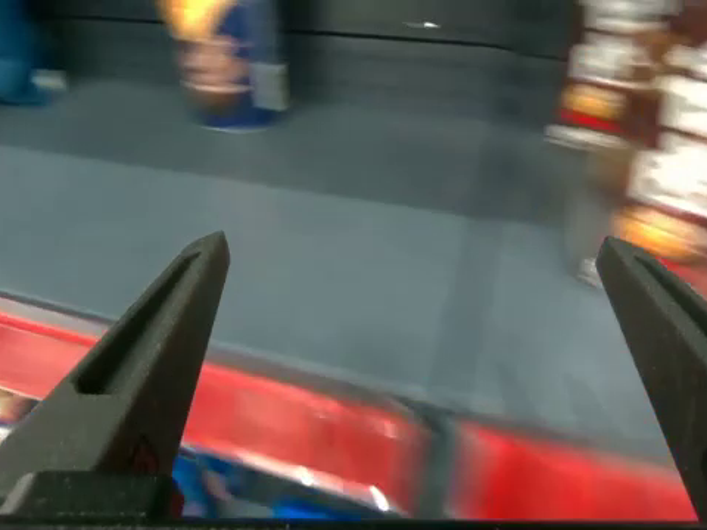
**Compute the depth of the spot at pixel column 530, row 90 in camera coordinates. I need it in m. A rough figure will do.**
0.38 m

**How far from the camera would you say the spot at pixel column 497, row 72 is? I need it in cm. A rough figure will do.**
39 cm

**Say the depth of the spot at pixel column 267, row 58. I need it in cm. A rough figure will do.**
37 cm

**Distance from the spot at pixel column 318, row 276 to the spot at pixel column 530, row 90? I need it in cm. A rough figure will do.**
25 cm

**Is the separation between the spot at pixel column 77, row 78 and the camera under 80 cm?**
Yes

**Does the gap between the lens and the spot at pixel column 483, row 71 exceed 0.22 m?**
Yes

